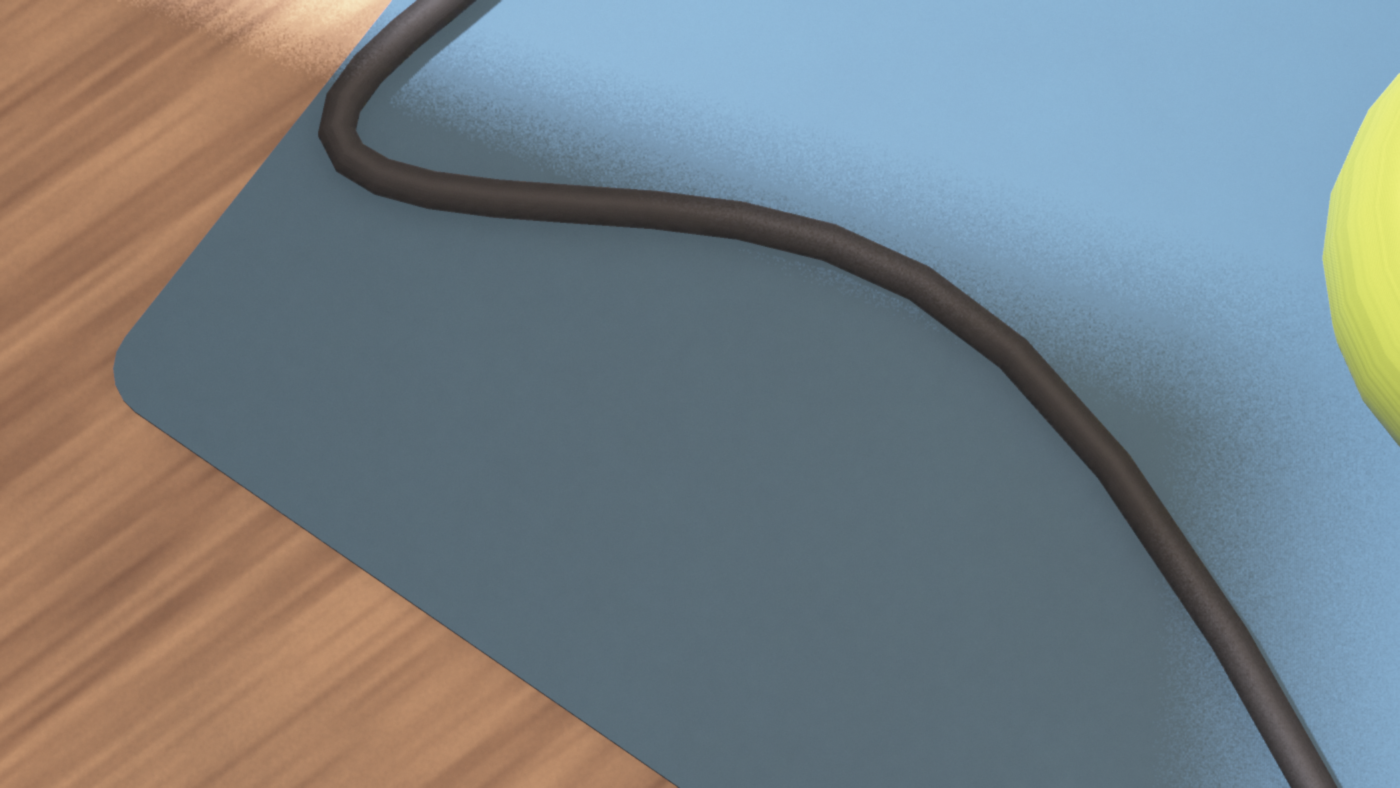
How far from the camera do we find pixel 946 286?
55.2cm

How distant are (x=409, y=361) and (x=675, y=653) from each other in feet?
0.205

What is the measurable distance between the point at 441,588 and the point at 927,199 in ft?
0.325

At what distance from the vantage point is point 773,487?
548mm

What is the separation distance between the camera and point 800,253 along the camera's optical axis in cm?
55.6

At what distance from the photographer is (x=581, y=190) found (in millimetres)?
556

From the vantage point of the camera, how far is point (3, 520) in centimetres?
54.6

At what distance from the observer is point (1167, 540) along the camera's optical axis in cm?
53.9

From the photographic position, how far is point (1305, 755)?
0.529 m

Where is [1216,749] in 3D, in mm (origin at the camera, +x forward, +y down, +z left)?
(535, 54, -78)

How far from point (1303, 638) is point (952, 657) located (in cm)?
5.4

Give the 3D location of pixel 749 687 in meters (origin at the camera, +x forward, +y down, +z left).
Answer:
(0.538, 0.045, -0.008)

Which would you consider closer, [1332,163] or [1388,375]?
[1388,375]

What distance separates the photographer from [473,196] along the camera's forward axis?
21.88 inches

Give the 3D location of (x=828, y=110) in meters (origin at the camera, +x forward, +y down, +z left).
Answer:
(0.567, -0.045, -0.021)

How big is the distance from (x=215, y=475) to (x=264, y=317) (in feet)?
0.087

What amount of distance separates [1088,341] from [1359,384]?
51 millimetres

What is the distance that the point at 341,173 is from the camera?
1.836 feet

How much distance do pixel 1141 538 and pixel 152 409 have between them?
0.154 m

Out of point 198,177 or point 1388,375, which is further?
point 198,177
